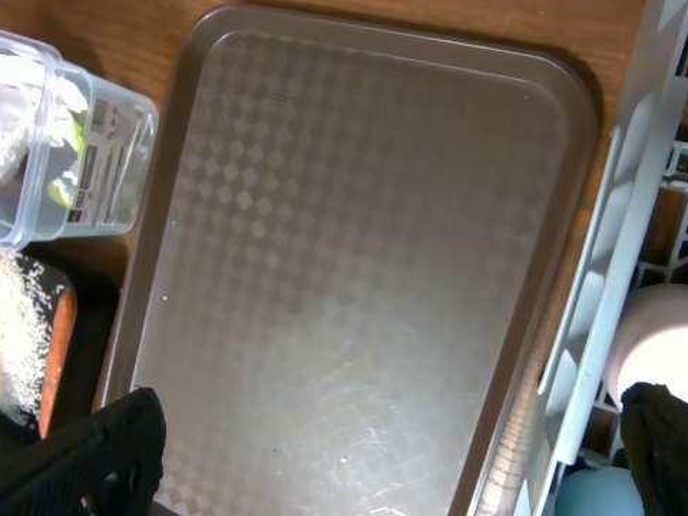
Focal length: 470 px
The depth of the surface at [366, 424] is 13 in.
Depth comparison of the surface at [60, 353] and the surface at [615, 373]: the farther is the surface at [60, 353].
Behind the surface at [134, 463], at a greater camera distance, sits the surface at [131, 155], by 11 in.
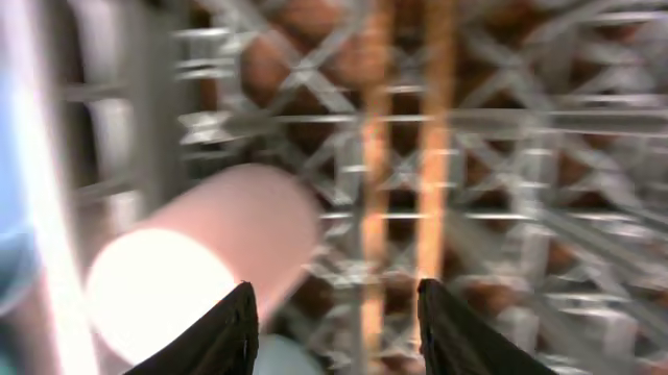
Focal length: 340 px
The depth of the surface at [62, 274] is 5 in.
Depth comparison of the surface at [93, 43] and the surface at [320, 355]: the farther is the surface at [320, 355].
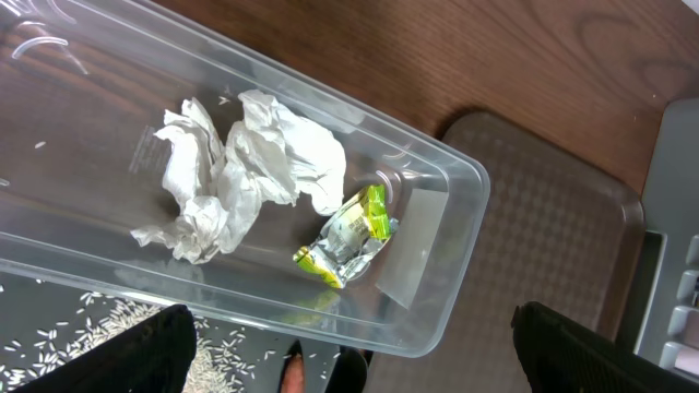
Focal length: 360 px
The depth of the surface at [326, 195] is 11 in.
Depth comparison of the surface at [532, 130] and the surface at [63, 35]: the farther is the surface at [532, 130].
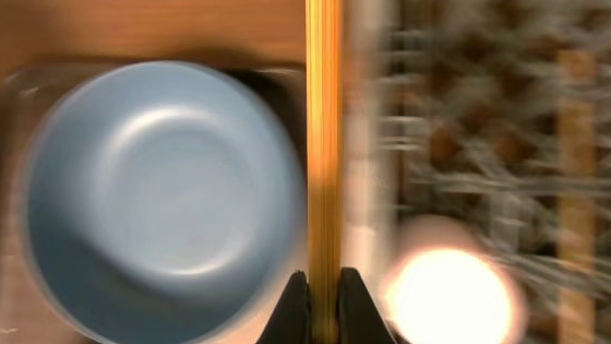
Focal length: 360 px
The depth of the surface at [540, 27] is 10 in.
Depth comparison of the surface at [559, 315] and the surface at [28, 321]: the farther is the surface at [28, 321].
